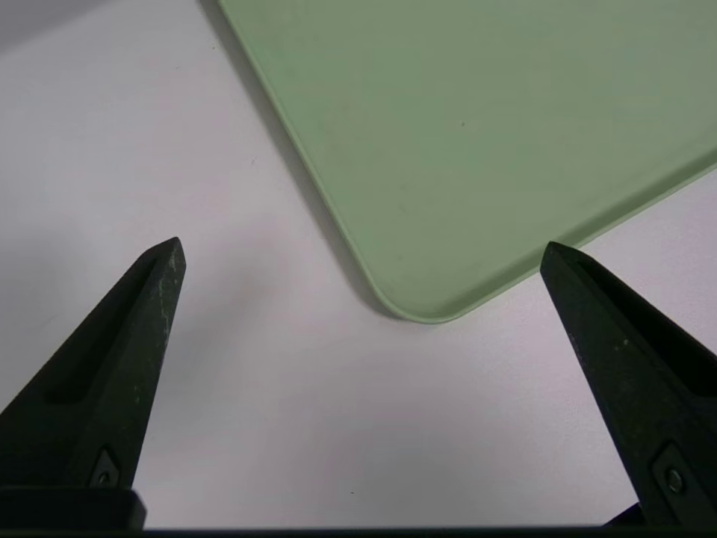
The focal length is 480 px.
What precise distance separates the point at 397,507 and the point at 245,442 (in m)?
0.086

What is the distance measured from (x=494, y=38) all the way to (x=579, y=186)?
0.095 metres

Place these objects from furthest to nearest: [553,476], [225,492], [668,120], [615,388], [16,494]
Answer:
[668,120], [553,476], [225,492], [615,388], [16,494]

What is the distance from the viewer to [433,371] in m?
0.257

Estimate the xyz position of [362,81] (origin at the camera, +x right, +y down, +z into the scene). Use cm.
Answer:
(0.2, -10.0, 25.8)

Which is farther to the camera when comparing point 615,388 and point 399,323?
point 399,323

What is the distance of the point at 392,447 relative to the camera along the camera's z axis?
0.820ft

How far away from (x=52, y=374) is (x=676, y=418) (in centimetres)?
10.1

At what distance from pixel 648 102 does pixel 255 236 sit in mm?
239

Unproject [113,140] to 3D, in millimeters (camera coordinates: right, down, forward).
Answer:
(-123, -65, 233)

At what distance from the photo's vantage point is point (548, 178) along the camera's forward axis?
0.900 feet

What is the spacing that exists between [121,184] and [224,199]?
0.052 m

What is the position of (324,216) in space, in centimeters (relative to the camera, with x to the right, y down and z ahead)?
(-1.8, -2.7, 25.1)

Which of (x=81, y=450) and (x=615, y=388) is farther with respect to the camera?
(x=615, y=388)

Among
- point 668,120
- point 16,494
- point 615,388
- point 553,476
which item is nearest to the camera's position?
point 16,494

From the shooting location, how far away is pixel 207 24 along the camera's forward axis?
0.807 ft

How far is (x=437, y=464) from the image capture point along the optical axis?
0.254m

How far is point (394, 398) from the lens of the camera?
9.91 inches

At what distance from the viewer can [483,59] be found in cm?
27.2

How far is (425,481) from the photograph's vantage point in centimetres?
25.2

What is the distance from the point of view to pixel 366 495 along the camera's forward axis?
246mm

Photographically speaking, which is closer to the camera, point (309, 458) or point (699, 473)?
point (699, 473)

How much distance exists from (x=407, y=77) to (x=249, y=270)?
134mm
